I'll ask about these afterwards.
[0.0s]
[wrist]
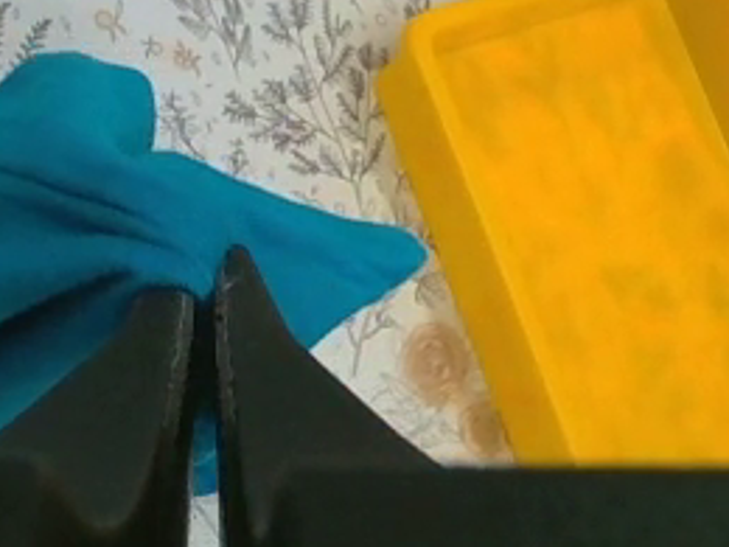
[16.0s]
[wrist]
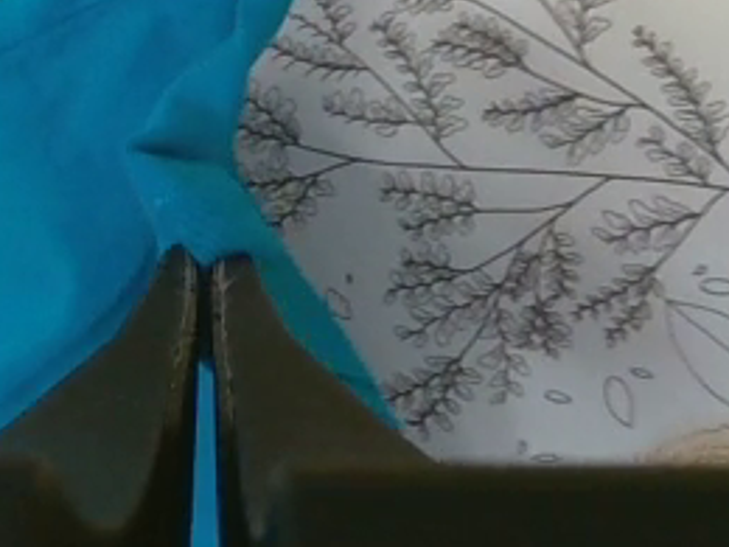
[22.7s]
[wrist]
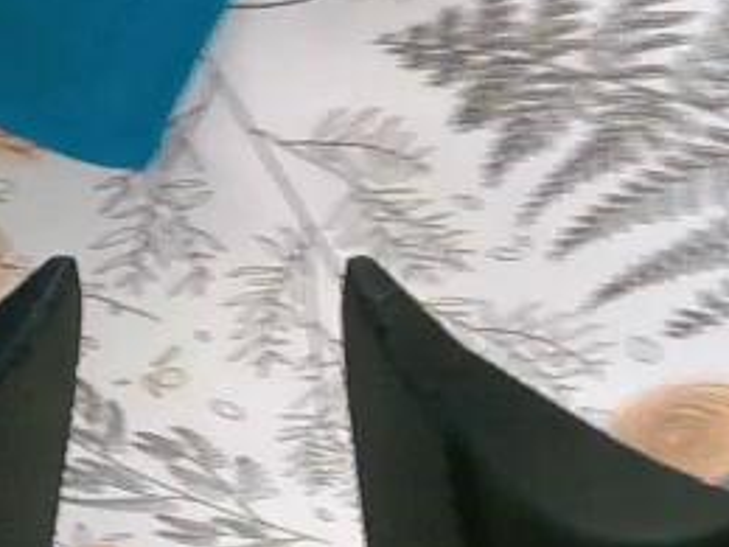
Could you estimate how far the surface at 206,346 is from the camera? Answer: Somewhere near 9.0in.
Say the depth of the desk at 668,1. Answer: Somewhere near 7.3in.
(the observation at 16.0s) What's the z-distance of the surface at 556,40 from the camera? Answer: It's roughly 8.2in from the lens.
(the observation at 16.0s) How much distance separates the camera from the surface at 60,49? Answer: Looks like 8.5in.
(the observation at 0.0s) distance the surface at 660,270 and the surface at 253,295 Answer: My estimate is 21.3in.
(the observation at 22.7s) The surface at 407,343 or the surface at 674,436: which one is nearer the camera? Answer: The surface at 407,343 is closer to the camera.
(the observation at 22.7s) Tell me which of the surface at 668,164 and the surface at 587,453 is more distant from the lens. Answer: The surface at 668,164 is farther.
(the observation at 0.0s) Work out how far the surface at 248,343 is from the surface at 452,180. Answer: Somewhere around 17.0in.
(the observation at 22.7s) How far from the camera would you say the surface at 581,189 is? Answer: Approximately 8.4in.
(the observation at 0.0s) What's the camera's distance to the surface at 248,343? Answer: The surface at 248,343 sits about 4.2in away.
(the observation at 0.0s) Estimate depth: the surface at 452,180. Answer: Close to 20.9in.
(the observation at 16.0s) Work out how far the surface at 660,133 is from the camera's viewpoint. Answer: Depth: 8.2in.
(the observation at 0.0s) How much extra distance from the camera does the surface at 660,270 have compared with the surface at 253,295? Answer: Roughly 20.2in farther from the camera.
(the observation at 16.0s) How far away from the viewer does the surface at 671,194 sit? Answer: 8.3in.
